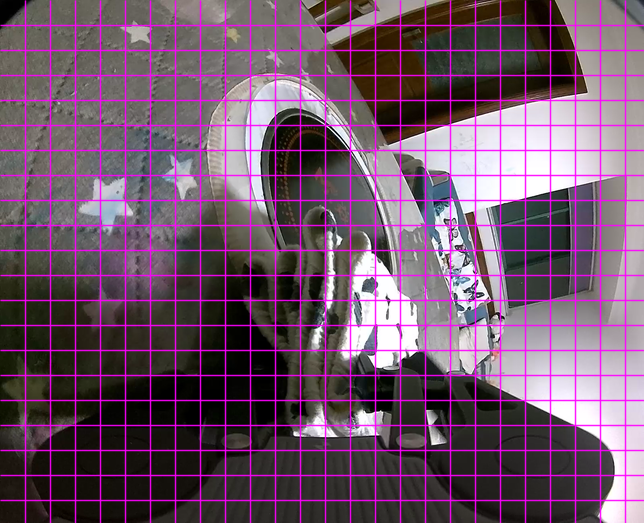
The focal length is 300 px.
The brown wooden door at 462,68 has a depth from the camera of 1.62 metres.
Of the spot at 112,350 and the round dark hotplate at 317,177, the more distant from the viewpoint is the round dark hotplate at 317,177.
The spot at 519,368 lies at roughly 2.86 metres from the camera.
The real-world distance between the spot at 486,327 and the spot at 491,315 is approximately 0.49 metres.
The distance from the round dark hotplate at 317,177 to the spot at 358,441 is 0.23 metres.
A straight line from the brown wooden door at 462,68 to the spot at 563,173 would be 1.13 metres long.
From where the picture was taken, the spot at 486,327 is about 2.70 metres away.
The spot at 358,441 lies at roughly 0.06 metres from the camera.
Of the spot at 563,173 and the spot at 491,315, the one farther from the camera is the spot at 491,315.
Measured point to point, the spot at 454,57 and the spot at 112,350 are 2.47 metres apart.
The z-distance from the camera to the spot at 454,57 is 1.58 metres.
